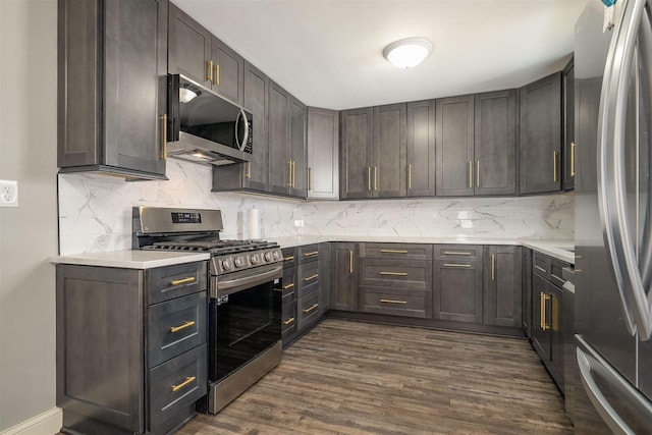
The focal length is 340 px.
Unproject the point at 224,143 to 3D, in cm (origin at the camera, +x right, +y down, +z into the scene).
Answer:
(-73, -54, 245)

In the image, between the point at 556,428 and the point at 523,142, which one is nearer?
the point at 556,428

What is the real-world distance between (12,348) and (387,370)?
2.20m

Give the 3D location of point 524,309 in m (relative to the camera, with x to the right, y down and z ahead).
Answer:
(1.81, 0.84, 3.09)

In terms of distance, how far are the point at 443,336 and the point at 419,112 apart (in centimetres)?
236

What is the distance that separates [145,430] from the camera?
1571mm

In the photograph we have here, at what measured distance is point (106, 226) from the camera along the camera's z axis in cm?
204

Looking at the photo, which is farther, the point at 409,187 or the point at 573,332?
the point at 409,187

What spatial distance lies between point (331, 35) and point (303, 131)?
1.46 m

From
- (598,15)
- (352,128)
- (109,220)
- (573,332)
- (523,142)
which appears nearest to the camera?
(598,15)

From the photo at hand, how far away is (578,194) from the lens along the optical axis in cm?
134

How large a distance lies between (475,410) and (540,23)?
249cm

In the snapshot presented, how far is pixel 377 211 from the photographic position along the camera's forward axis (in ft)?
13.9

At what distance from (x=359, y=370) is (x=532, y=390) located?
1.14 m

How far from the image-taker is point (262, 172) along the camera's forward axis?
303cm

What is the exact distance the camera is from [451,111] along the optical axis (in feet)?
11.8

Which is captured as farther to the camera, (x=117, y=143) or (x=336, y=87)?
(x=336, y=87)

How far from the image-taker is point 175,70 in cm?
209

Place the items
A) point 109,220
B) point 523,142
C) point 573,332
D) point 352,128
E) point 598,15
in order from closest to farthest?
point 598,15 → point 573,332 → point 109,220 → point 523,142 → point 352,128

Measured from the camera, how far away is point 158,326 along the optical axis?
5.34ft

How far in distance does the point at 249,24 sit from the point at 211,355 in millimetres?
2110

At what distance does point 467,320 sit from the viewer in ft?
11.0

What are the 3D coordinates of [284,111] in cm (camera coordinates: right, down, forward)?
(-42, -107, 341)
